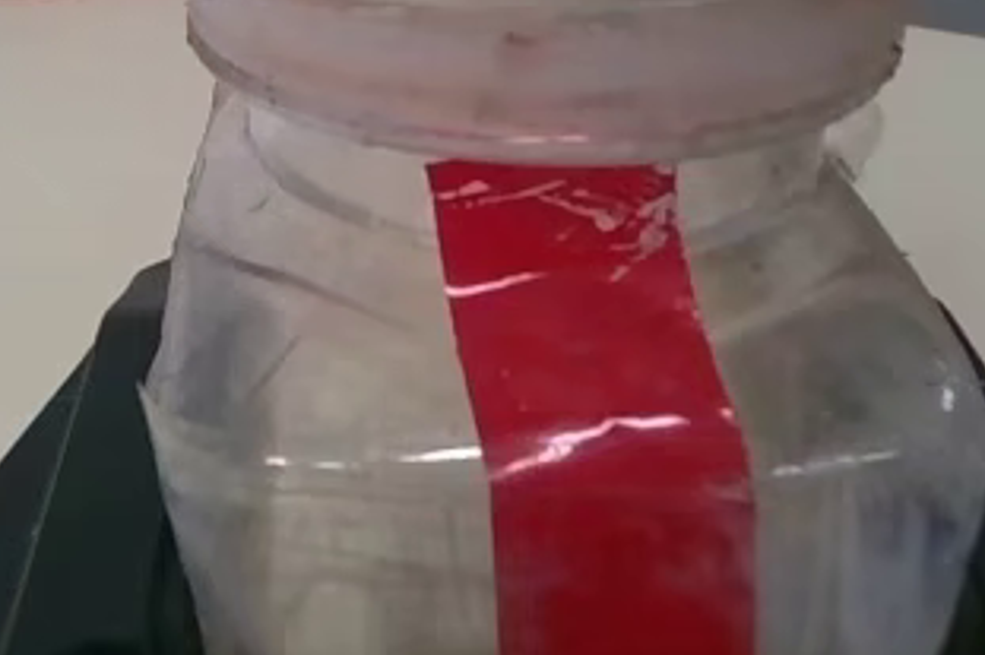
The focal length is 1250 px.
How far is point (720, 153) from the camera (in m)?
0.061
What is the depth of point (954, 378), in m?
0.063
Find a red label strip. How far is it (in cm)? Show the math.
Pixel: (609, 428)
Endpoints: (500, 549), (752, 522)
Apparent span = √((752 - 500)² + (549 - 522)²) = 253 px
Actual span ≈ 1.1 cm
Distance from the camera = focal length · actual span / apparent span = 1250 · 1.1 / 253 = 5.4 cm
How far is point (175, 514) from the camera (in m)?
0.063
